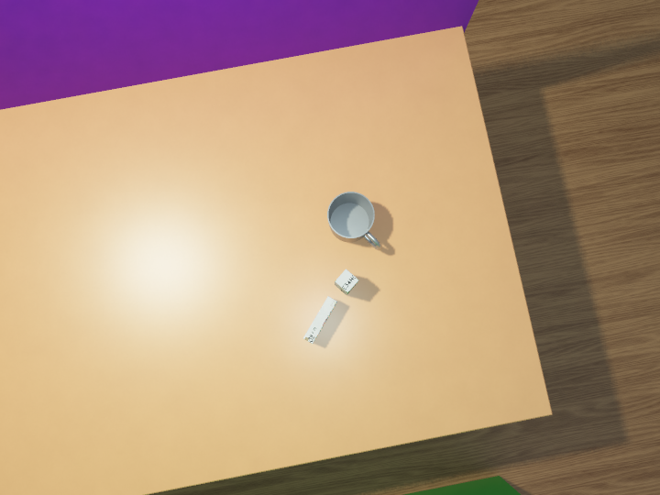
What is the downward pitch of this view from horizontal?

82 degrees

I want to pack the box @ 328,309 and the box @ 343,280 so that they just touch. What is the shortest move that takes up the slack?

2.2 cm

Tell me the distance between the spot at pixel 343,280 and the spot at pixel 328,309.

6.6 cm

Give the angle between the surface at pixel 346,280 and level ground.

0 degrees

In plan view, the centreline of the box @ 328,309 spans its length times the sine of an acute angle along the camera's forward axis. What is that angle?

59 degrees

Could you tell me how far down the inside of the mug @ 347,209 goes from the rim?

7.6 cm

